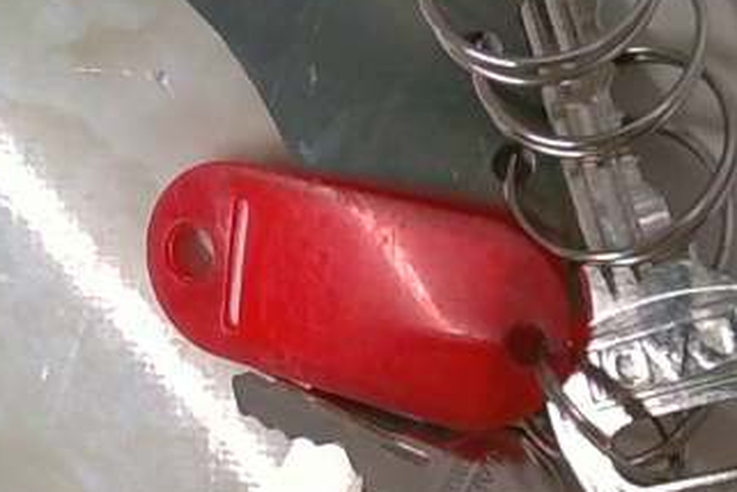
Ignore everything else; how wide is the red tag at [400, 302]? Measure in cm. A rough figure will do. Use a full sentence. In reality, the red tag at [400, 302] is 2 cm wide.
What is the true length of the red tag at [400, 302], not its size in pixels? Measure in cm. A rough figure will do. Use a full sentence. The estimate for the length of the red tag at [400, 302] is 5 cm.
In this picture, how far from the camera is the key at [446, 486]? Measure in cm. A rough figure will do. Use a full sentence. In this image, the depth of the key at [446, 486] is roughly 9 cm.
